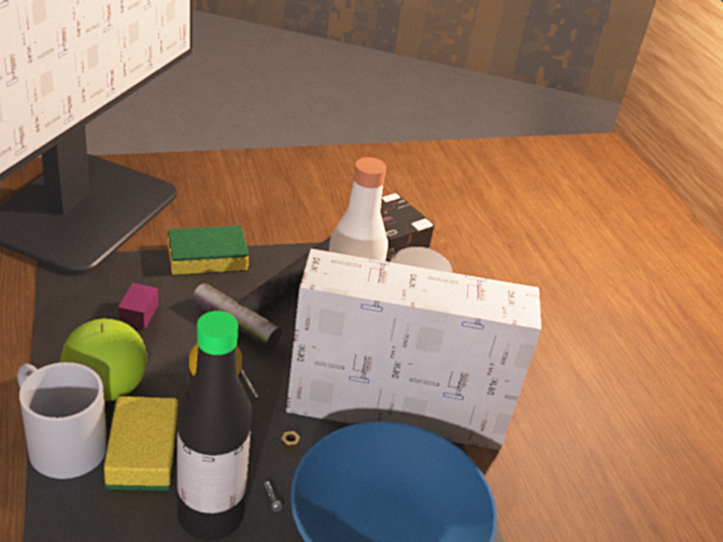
How far from the monitor at [15, 107] is the surface at [466, 143] in centimetres?
Looks like 70.6 centimetres.
Pick the nearer of the bottle at [213, 436] and the hammer at [257, 300].
The bottle, by the look of it.
How far does the monitor at [15, 107] lie from the point of view of this shot in centimetres?
The monitor at [15, 107] sits about 94.9 centimetres away.
Is the surface at [497, 271] more in the foreground than the box at [411, 347]? Reply YES or NO.
NO
